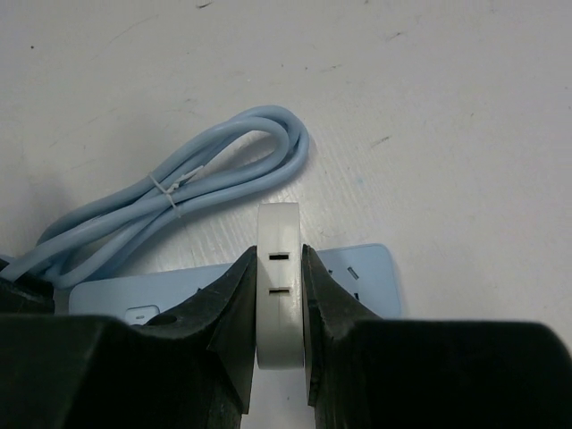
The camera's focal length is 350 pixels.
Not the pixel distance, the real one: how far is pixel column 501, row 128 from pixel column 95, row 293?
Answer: 273 millimeters.
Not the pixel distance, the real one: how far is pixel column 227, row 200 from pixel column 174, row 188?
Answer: 32 millimeters.
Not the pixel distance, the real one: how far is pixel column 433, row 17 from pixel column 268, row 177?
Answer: 178 millimeters.
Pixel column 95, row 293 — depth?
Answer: 181 millimeters.
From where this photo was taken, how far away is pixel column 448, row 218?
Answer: 224 millimeters.
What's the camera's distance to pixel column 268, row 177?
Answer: 215 millimeters.
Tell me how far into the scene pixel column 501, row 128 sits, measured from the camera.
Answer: 240 millimeters.
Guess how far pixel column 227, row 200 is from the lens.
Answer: 212 millimeters.
